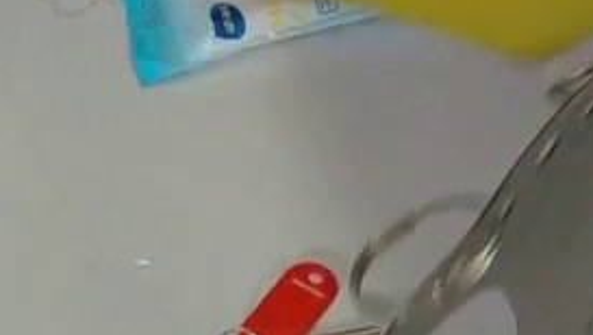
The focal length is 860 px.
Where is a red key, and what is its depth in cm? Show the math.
Pixel: (305, 290)
Opposite edges: (265, 295), (309, 331)
Apparent size = √((309 - 265)² + (331 - 295)²) = 57 px
Real size ≈ 2.1 cm
Distance = focal length · real size / apparent size = 860 · 2.1 / 57 = 31.7 cm
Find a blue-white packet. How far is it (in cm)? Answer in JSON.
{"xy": [203, 1], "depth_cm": 41.4}
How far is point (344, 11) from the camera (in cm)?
40.0
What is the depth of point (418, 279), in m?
0.330
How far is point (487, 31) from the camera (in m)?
0.097
